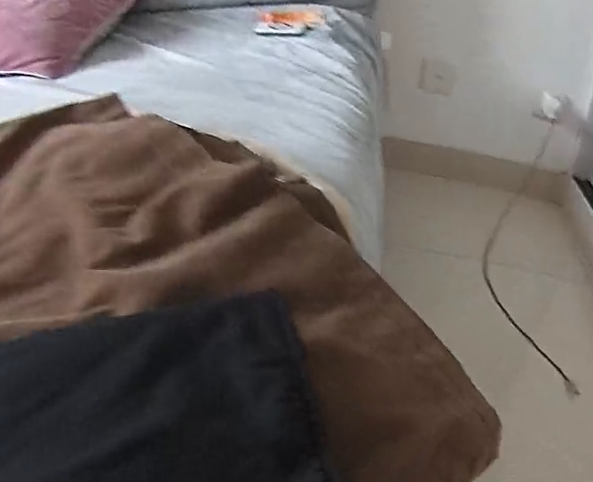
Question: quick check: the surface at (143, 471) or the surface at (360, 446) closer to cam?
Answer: the surface at (143, 471)

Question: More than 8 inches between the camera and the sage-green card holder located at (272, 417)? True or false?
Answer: no sage-green card holder in view

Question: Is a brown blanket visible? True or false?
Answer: true

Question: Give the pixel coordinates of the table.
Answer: can't see any table

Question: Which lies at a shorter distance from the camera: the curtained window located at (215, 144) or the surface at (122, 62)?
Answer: no curtained window visible

